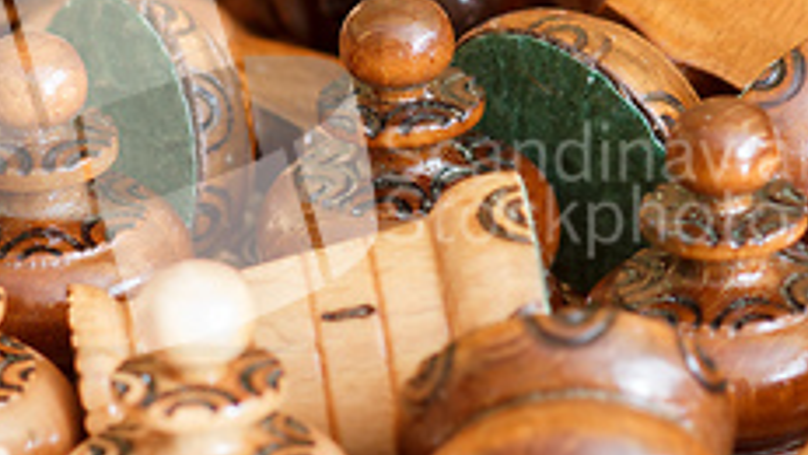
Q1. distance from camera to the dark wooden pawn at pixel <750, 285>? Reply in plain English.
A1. Roughly 422mm from the viewpoint.

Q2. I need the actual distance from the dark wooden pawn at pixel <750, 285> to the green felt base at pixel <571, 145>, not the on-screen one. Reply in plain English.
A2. Straight line: 39mm.

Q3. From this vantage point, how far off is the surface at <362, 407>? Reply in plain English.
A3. Roughly 422mm from the viewpoint.

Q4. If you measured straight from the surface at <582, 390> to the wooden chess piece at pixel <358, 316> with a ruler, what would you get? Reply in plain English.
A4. 39mm

